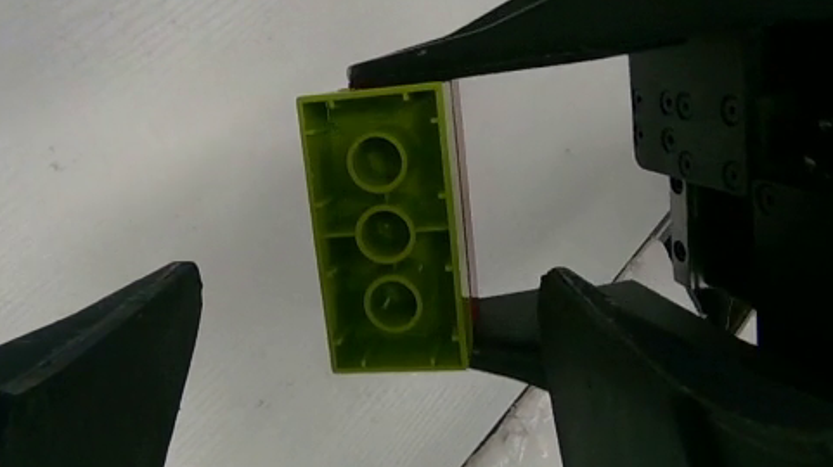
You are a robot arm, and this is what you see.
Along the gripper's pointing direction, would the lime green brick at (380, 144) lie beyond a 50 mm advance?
no
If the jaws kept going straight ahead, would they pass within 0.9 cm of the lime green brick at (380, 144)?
no
